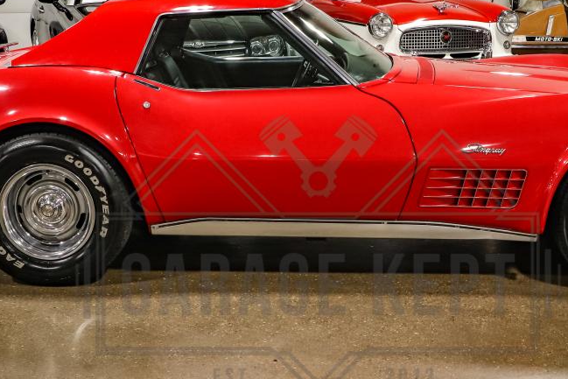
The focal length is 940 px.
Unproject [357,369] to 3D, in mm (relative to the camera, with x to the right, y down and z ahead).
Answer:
(258, 630, 3272)

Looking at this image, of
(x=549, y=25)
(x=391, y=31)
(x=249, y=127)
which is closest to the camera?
(x=249, y=127)

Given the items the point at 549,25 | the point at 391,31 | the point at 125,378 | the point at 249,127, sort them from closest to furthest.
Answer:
the point at 125,378
the point at 249,127
the point at 391,31
the point at 549,25

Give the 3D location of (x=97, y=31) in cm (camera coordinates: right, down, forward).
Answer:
(-81, -69, 408)

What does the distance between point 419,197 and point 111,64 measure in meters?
1.42

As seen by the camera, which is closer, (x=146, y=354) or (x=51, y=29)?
(x=146, y=354)

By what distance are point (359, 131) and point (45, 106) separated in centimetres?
132

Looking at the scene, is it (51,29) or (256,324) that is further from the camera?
(51,29)

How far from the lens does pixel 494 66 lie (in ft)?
14.1

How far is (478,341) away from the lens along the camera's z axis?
3502 millimetres

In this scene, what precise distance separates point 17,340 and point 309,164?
4.33 ft

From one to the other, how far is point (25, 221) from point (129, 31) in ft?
3.07

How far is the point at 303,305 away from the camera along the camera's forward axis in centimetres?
389

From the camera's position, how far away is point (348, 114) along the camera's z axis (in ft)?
12.6

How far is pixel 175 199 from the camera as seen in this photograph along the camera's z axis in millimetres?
3948

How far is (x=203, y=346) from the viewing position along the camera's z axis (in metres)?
3.49

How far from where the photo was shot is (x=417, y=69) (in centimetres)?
420

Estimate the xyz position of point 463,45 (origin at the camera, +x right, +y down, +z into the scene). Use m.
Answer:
(1.57, -1.27, 8.14)

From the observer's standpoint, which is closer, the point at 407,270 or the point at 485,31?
the point at 407,270

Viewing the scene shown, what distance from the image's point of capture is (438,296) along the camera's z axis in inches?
157

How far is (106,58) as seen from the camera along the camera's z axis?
4.02 m

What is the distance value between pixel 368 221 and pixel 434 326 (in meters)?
0.54

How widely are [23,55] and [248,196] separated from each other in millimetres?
1216
